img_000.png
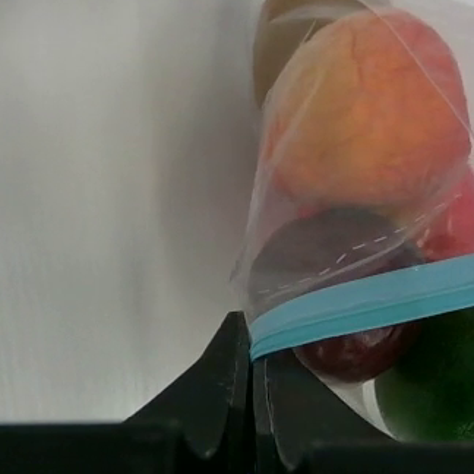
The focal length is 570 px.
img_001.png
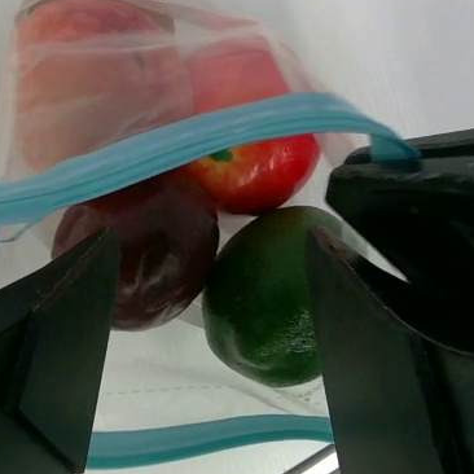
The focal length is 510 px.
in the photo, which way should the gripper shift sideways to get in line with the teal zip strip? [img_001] left
